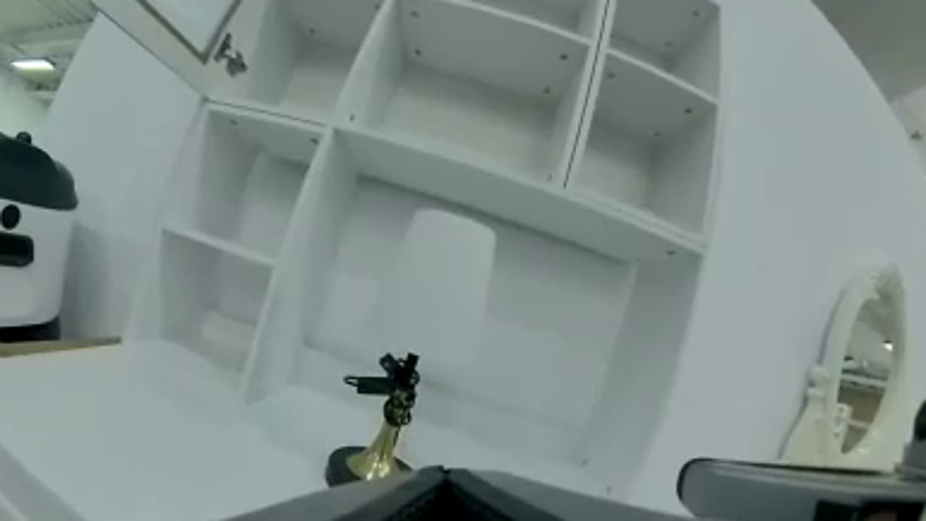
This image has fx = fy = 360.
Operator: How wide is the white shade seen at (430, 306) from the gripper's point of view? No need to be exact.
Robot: My estimate is 12 cm.
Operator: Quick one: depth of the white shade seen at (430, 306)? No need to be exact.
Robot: It's roughly 43 cm from the lens.
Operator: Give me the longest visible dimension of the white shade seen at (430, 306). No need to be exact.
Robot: 17 cm, roughly.
